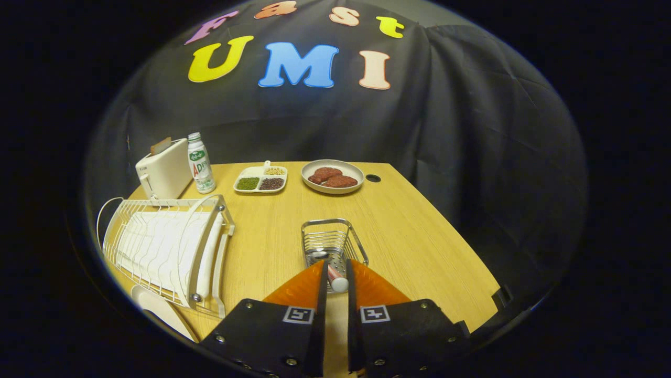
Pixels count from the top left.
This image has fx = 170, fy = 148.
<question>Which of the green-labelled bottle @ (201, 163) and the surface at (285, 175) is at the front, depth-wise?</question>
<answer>That would be the green-labelled bottle @ (201, 163).</answer>
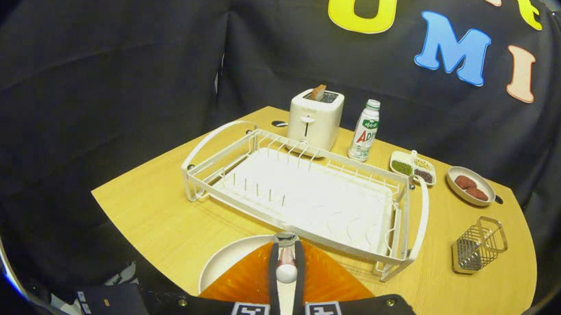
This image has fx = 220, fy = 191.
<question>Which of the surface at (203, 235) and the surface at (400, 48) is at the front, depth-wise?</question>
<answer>That would be the surface at (203, 235).</answer>
